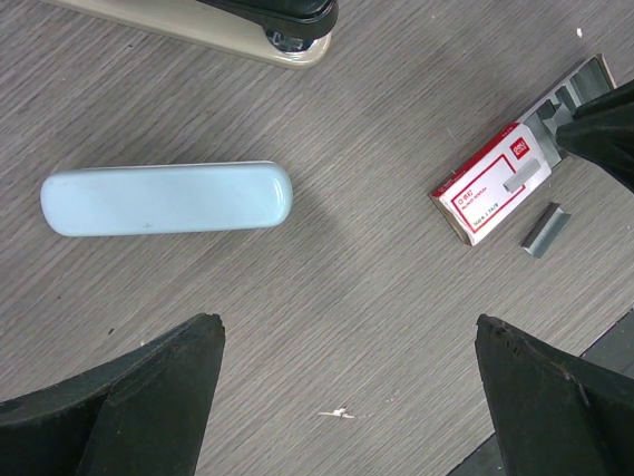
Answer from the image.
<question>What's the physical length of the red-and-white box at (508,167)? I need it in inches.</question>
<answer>Maybe 2.8 inches.</answer>
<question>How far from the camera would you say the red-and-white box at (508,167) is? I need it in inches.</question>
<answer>Maybe 10.2 inches.</answer>
